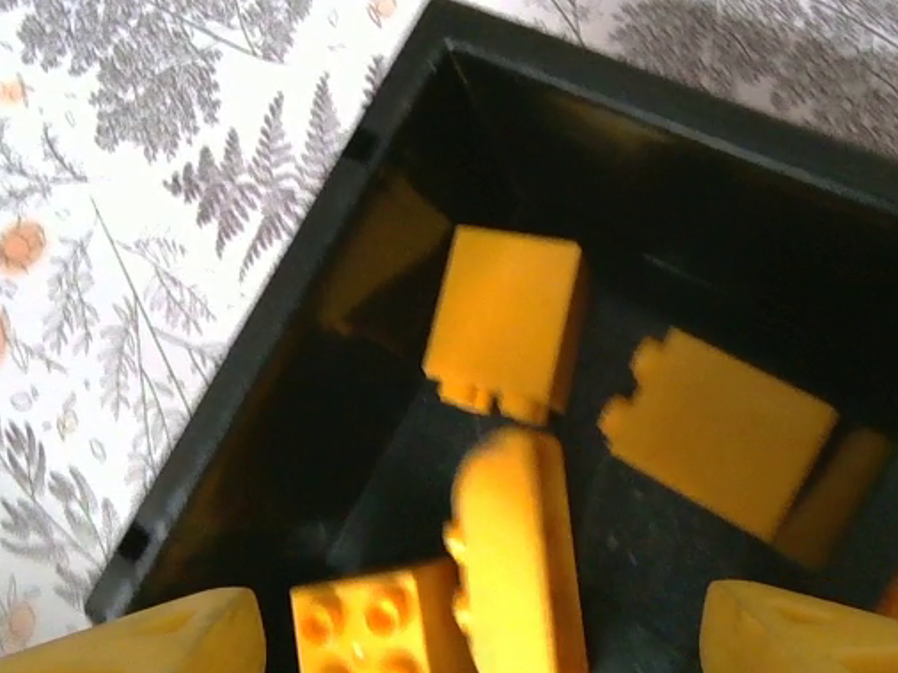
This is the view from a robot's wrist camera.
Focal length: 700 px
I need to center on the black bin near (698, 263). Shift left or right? Right.
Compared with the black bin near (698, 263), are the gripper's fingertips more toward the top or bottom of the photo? Bottom.
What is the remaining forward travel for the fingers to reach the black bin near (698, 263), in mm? 97 mm.
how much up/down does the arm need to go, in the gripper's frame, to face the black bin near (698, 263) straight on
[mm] Up by 18 mm.
